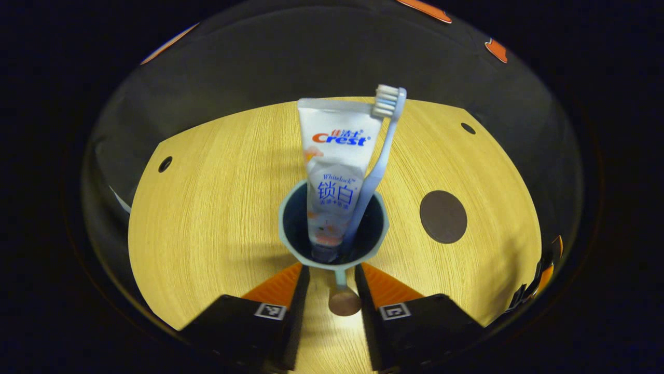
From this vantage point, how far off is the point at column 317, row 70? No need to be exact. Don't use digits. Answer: eleven inches
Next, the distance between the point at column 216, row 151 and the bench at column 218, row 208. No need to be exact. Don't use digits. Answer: six inches
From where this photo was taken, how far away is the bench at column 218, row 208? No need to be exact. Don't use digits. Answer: nine inches
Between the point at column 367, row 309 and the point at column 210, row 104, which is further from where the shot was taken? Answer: the point at column 210, row 104
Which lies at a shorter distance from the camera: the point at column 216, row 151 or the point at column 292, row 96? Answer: the point at column 216, row 151
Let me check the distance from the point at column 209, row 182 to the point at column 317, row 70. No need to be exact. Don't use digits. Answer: fourteen inches
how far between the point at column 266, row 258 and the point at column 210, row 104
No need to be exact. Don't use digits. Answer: seventeen inches
